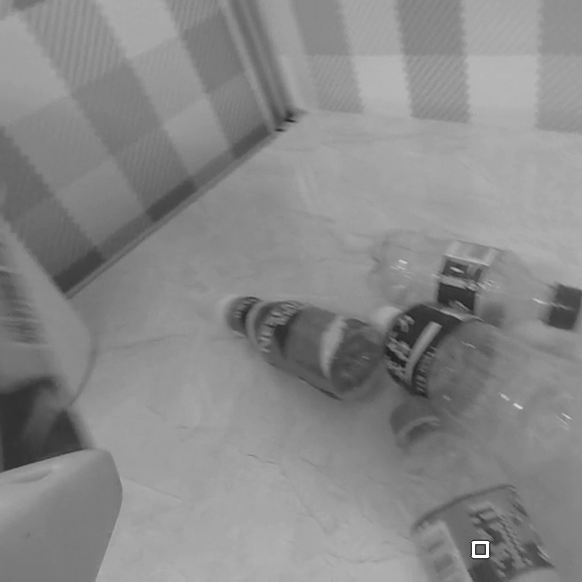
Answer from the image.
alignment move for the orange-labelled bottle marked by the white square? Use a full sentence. Depth aside, aligning with the orange-labelled bottle marked by the white square needs a move of 58 mm right and 125 mm down.
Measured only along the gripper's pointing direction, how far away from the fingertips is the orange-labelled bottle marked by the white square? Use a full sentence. The approach depth from the fingertips to the orange-labelled bottle marked by the white square is about 72 mm.
